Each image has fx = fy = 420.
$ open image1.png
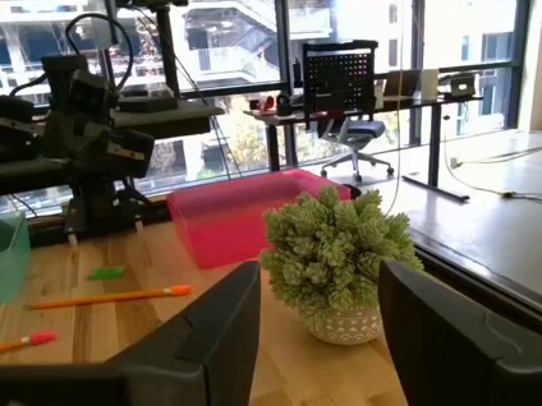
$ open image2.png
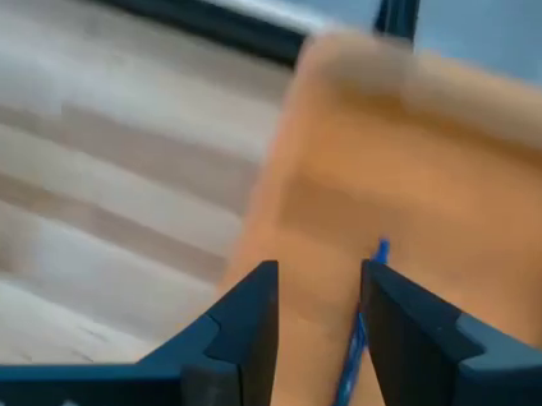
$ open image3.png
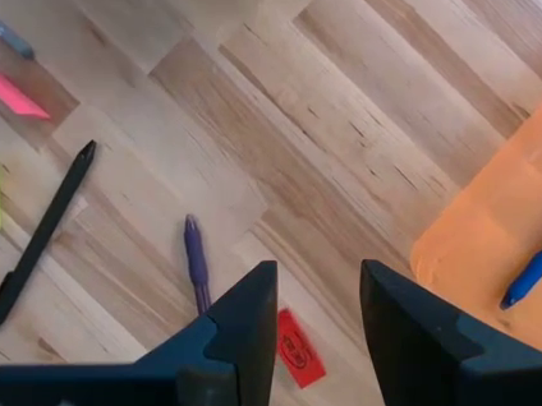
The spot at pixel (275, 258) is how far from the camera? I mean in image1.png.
0.37 m
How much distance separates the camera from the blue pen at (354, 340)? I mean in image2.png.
0.23 m
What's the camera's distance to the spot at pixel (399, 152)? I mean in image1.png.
4.18 m
